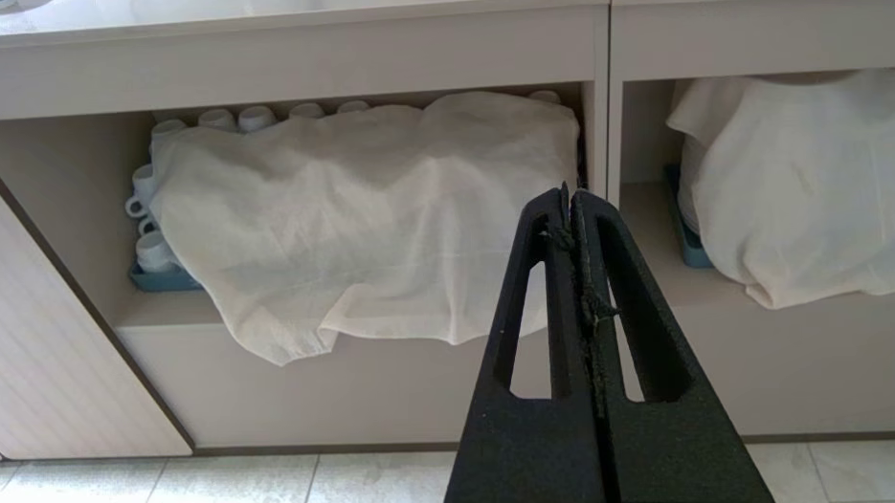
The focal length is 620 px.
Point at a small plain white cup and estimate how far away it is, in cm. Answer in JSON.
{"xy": [257, 117], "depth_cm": 109.0}
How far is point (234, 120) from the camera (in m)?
1.103
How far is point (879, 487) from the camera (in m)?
1.122
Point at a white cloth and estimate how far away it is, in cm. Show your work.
Location: (338, 217)
Edges: (358, 112), (387, 337)
Span in pixels = sqrt((387 - 358)^2 + (337 - 112)^2) = 227 px
Actual span ≈ 38.7 cm
Distance from the camera = focal length * actual span / span in pixels = 620 * 38.7 / 227 = 105.7 cm
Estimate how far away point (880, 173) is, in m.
0.892
